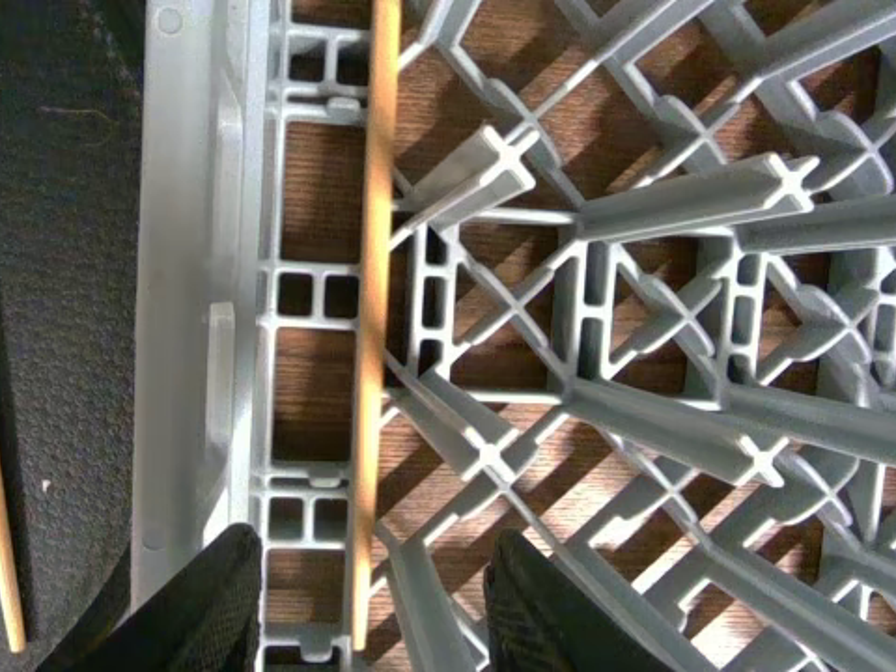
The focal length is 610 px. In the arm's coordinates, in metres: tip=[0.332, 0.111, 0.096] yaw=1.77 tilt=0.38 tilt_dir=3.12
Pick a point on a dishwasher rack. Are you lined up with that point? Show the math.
Dishwasher rack: pixel (193, 280)
Going straight down, the gripper lands at: (346, 443)
Offset right in the image ≈ -0.028 m
Offset up in the image ≈ 0.043 m
Image right, in the arm's axes = (cos(yaw), sin(yaw)) = (cos(1.77), sin(1.77)) = (-0.198, 0.980)
Image up, in the arm's axes = (-sin(yaw), cos(yaw)) = (-0.980, -0.198)
Move = offset right × image right + offset up × image up = -0.028 × (-0.198, 0.980) + 0.043 × (-0.980, -0.198) = (-0.037, -0.036) m
Goal = tip + move = (0.332, 0.111) + (-0.037, -0.036) = (0.295, 0.075) m
Length of the move = √((-0.037)² + (-0.036)²) = 0.052 m
Lined up (within 0.02 m)? 0.052 ≥ 0.02, so no
